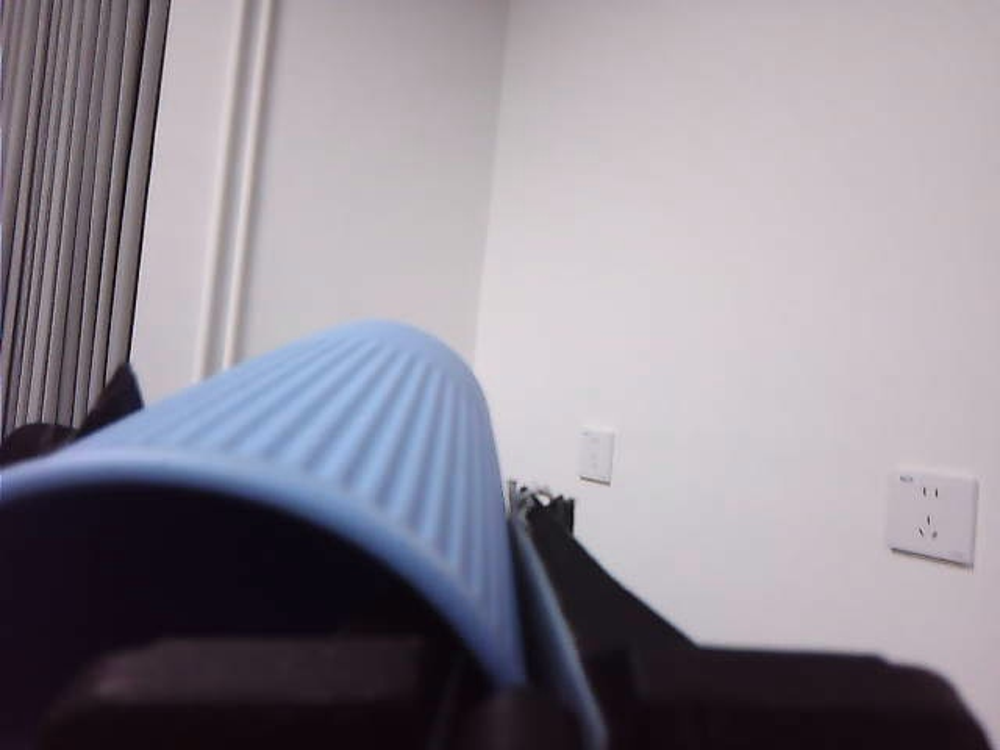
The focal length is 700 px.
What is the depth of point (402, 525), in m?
0.079
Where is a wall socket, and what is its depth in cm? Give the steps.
Location: (933, 517)
Endpoints: (929, 559), (934, 470)
Apparent size = √((934 − 929)² + (559 − 470)²) = 89 px
True size ≈ 9.4 cm
Depth = focal length × true size / apparent size = 700 × 9.4 / 89 = 73.9 cm
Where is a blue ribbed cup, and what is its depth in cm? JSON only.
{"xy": [346, 407], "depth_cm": 10.0}
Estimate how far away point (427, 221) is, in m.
1.438
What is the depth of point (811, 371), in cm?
89.4
